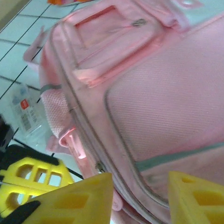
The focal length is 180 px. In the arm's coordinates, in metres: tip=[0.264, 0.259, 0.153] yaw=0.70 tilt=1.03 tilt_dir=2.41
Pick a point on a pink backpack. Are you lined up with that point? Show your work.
Pink backpack: at (187, 93)
Going straight down, the gripper lands at: (159, 198)
Error right in the image ≈ 0.036 m
Error up in the image ≈ 0.083 m
Image right, in the arm's axes = (cos(yaw), sin(yaw)) = (cos(0.70), sin(0.70)) = (0.765, 0.644)
Image up, in the arm's axes = (-sin(yaw), cos(yaw)) = (-0.644, 0.765)
Move = error right × image right + error up × image up = 0.036 × (0.765, 0.644) + 0.083 × (-0.644, 0.765) = (-0.026, 0.087) m
New position = tip + move = (0.264, 0.259) + (-0.026, 0.087) = (0.238, 0.346) m
Distance to move = √((-0.026)² + 0.087²) = 0.091 m
Lined up (within 0.02 m)? 0.091 ≥ 0.02, so no
